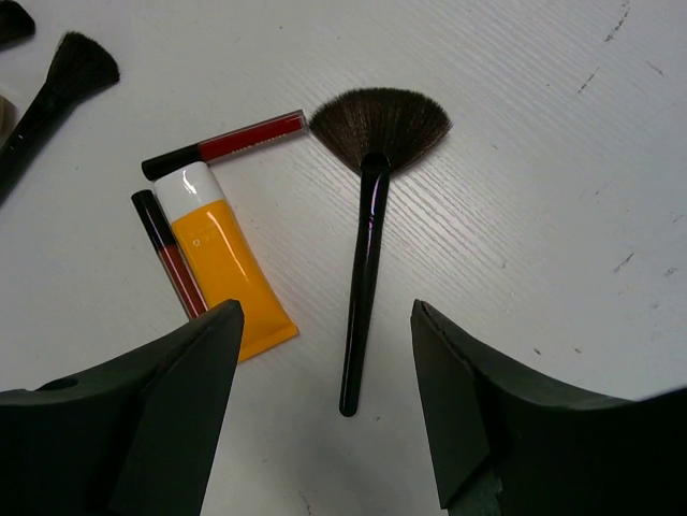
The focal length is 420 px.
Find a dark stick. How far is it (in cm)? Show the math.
Location: (376, 167)
Endpoints: (353, 414), (376, 152)
Span in the image = √((376 − 353)² + (414 − 152)²) = 263 px
Physical span ≈ 14.9 cm
Depth = focal length × physical span ÷ span in the image = 420 × 14.9 ÷ 263 = 23.8 cm
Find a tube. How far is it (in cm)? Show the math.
Location: (228, 273)
Endpoints: (173, 172), (269, 348)
Span in the image = √((269 − 173)² + (348 − 172)²) = 200 px
Physical span ≈ 11.6 cm
Depth = focal length × physical span ÷ span in the image = 420 × 11.6 ÷ 200 = 24.4 cm
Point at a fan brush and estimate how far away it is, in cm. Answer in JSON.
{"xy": [378, 129], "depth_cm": 23.6}
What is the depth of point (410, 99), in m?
0.232
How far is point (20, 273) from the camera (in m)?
0.273
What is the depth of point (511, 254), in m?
0.240
